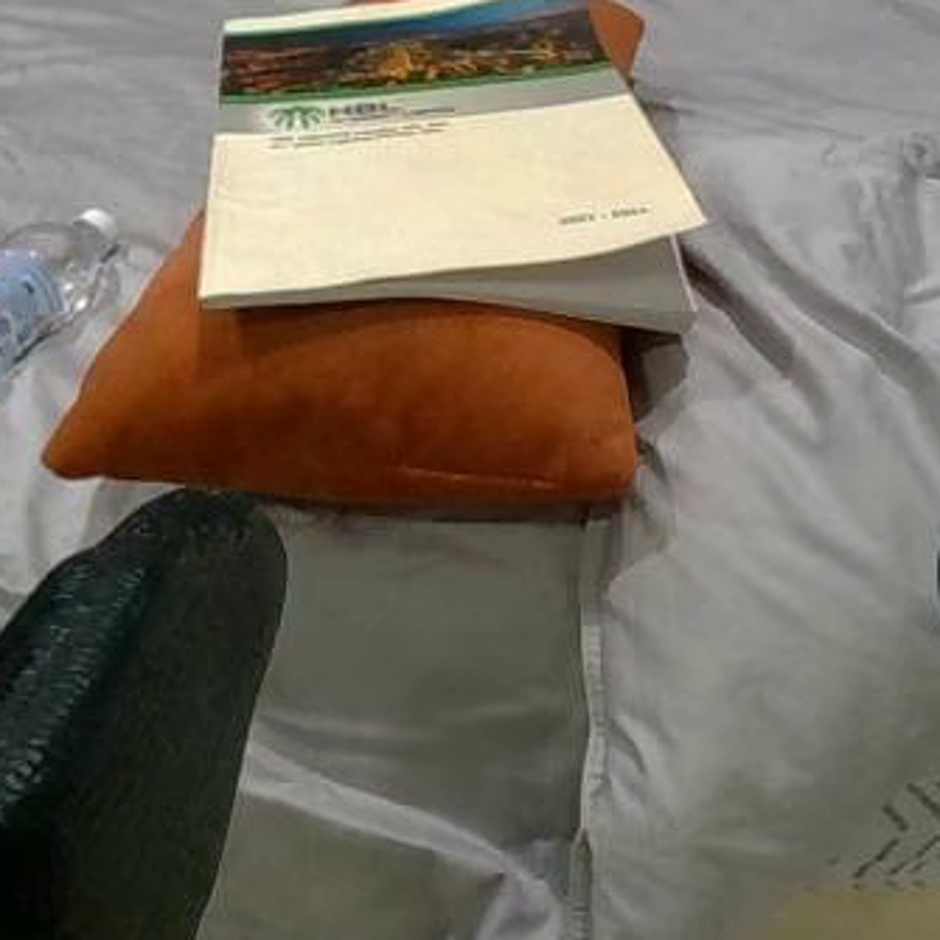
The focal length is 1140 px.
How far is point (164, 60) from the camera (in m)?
0.974
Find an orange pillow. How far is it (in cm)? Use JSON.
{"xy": [371, 399], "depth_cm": 44.9}
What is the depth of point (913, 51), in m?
0.836
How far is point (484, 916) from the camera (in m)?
0.527
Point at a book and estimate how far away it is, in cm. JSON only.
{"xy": [447, 144], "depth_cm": 53.6}
